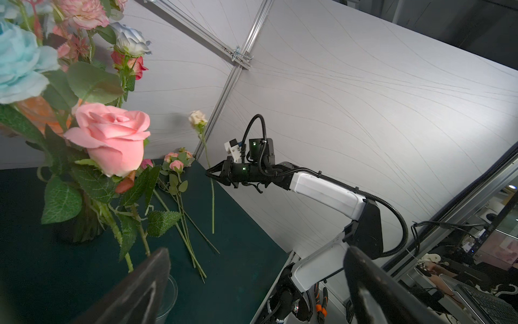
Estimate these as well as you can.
Input: I need the distance between the fingertips and the stem near (133, 209). Give it in mm. No need to be exact. Return JSON.
Output: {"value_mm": 178}
